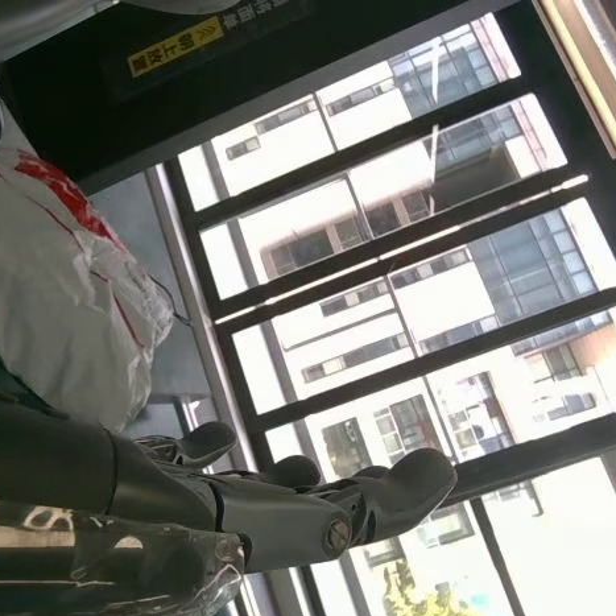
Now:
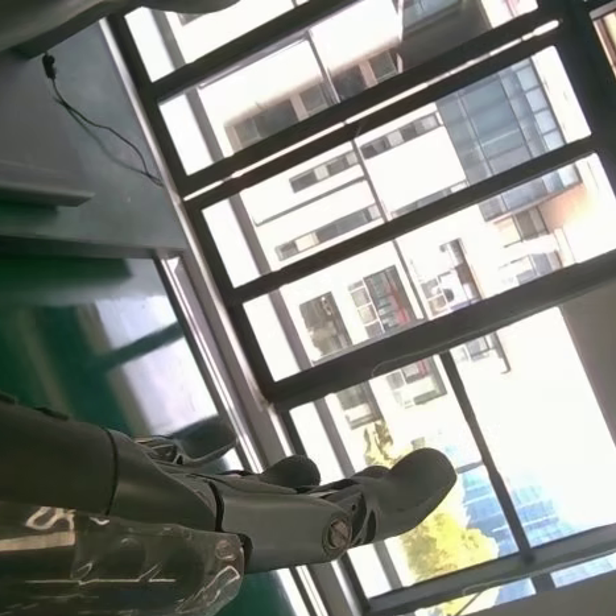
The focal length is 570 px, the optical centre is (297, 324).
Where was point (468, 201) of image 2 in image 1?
[499, 339]
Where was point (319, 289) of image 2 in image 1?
[344, 415]
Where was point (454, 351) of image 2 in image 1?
[484, 493]
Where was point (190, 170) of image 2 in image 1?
[224, 295]
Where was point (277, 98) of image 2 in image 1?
[313, 227]
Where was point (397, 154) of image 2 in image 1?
[427, 286]
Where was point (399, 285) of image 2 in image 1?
[425, 415]
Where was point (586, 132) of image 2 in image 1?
out of view
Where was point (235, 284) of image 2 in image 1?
[259, 411]
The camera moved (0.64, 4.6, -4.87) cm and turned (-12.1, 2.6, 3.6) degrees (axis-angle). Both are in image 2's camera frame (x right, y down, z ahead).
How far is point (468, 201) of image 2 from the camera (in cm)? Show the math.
Same point in image 1: (499, 339)
Lens distortion: small
Corrected for the turn = (499, 339) rotated by (12.1, -2.6, -3.6) degrees = (471, 206)
Shift in y = 206 - 201 = 5 px, too small to triangulate
Depth by eye ≈ 254.5 cm
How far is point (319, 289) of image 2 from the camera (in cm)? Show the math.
Same point in image 1: (344, 415)
Lens distortion: small
Corrected for the turn = (344, 415) rotated by (12.1, -2.6, -3.6) degrees = (319, 292)
Shift in y = 292 - 289 = 3 px, too small to triangulate
Depth by eye ≈ 275.7 cm
